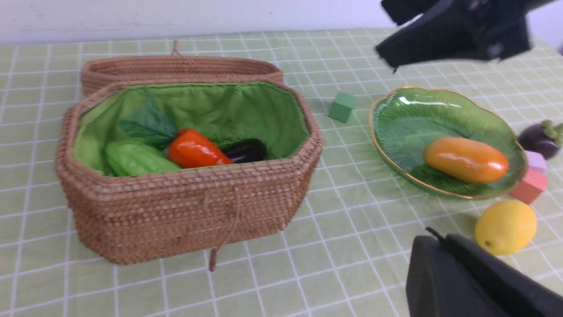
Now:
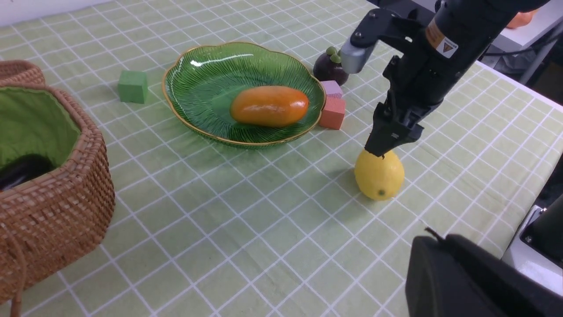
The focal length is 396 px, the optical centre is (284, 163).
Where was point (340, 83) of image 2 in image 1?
[545, 158]
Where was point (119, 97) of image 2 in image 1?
[328, 113]
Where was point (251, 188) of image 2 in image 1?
[422, 233]
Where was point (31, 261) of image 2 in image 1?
[235, 224]
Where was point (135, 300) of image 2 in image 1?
[297, 288]
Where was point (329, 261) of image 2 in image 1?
out of view
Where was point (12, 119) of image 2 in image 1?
[255, 108]
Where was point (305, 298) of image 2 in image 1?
out of view
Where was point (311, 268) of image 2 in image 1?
out of view
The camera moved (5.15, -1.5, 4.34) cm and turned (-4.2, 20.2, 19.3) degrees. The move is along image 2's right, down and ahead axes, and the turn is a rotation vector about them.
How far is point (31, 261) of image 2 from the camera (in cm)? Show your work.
Same point in image 1: (235, 224)
Lens distortion: small
With the camera's turn undone = (235, 224) rotated by (4.2, -20.2, -19.3) degrees = (106, 238)
Shift in x = 106 - 31 = 75 px
Pixels from centre = 106 - 284 = -178 px
Depth = (focal length * move right - pixels from centre * move ahead) / shift = (396 * 5.15 - (-178) * 4.34) / 75 = (2039.4 - (-772.52)) / 75 = 2811.92 / 75 = 37.5 cm
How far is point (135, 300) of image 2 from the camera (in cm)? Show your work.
Same point in image 1: (297, 288)
Lens distortion: small
With the camera's turn undone = (297, 288) rotated by (4.2, -20.2, -19.3) degrees = (194, 273)
Shift in x = 194 - 135 = 59 px
Pixels from centre = 194 - 284 = -90 px
Depth = (focal length * move right - pixels from centre * move ahead) / shift = (396 * 5.15 - (-90) * 4.34) / 59 = (2039.4 - (-390.6)) / 59 = 2430 / 59 = 41.2 cm
